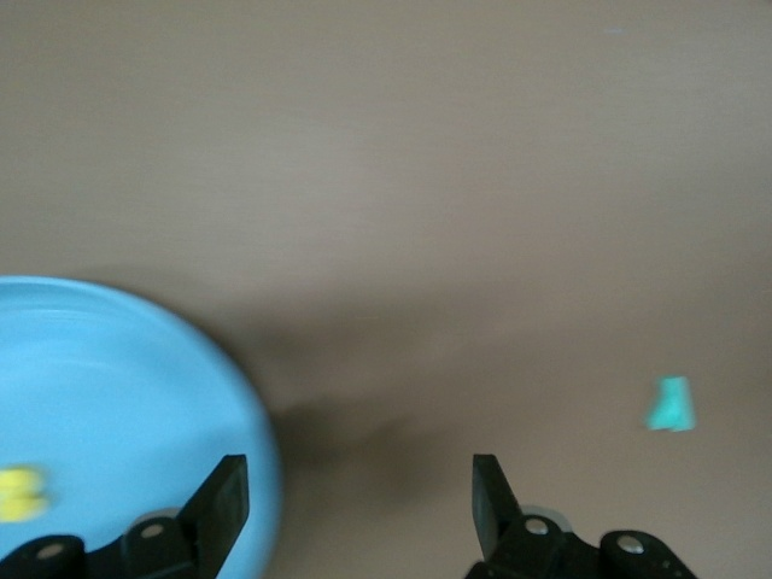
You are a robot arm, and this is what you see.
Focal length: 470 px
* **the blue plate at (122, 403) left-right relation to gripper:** left
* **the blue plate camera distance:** 8.7 in
